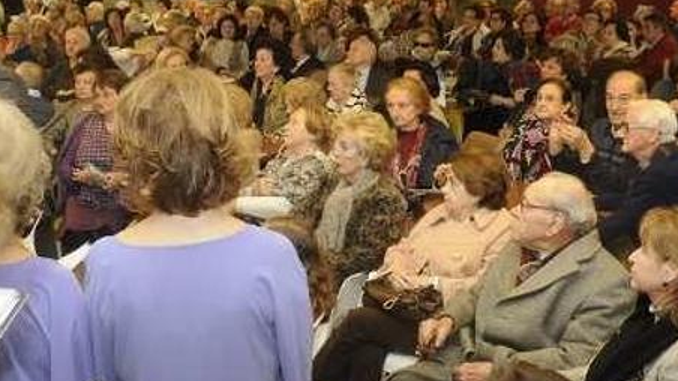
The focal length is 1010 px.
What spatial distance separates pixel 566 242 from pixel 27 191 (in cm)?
275

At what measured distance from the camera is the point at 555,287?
11.4 ft

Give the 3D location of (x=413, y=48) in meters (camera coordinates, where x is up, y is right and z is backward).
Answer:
(1.35, 0.71, -9.83)

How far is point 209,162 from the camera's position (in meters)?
2.00

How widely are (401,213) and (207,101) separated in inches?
101

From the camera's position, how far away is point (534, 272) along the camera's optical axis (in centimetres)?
360

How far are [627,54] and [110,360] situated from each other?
25.3ft

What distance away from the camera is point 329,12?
11854mm

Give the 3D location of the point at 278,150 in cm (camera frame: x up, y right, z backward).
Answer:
(23, -35, -581)

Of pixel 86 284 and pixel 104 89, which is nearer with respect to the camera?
pixel 86 284

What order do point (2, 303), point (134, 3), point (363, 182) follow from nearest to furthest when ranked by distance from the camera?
point (2, 303) → point (363, 182) → point (134, 3)

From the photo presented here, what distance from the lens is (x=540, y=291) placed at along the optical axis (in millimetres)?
3505

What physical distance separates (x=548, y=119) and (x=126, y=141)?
410 centimetres

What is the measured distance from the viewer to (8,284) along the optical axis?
1882 mm

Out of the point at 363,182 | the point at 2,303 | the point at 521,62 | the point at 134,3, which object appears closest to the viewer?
the point at 2,303

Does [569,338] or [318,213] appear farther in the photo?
[318,213]

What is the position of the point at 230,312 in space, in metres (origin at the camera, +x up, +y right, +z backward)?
(-0.24, -0.21, -1.94)

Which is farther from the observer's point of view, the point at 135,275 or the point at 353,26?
the point at 353,26

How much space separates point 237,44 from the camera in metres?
9.93

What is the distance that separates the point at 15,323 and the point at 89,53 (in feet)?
17.8

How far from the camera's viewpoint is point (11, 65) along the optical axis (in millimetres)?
8887

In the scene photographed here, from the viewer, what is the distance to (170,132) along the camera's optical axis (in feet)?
6.48

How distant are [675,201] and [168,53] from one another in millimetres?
3598
